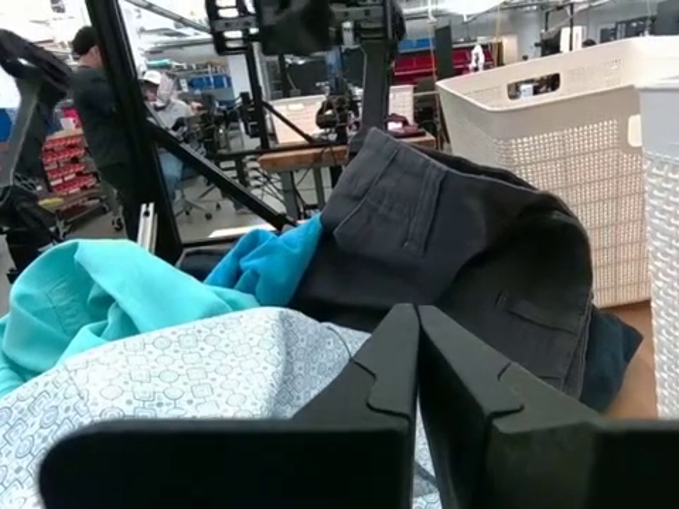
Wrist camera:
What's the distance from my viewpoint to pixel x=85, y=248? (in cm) 27.8 cm
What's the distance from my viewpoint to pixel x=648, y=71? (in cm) 61.3 cm
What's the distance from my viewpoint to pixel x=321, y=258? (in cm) 35.9 cm
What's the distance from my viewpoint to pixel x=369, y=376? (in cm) 6.9 cm
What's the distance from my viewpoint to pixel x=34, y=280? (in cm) 27.3 cm
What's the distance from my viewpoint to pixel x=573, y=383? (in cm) 30.8 cm
